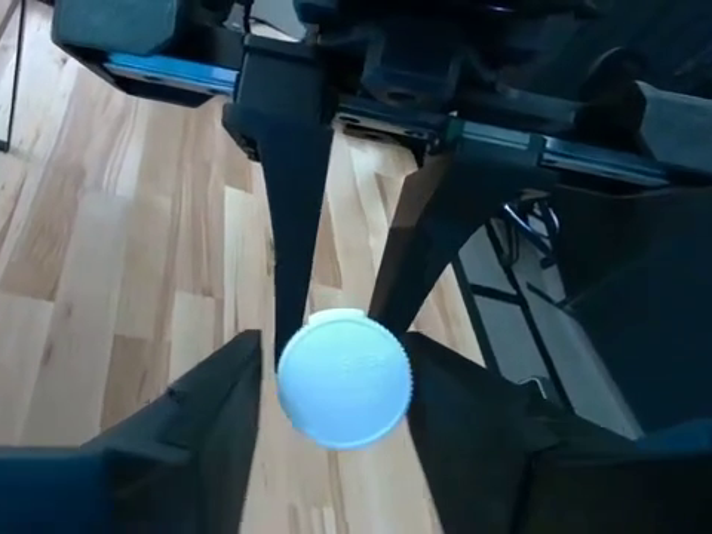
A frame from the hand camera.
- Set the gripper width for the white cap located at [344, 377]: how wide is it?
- 0.026 meters.
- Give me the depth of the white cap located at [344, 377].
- 0.093 meters.
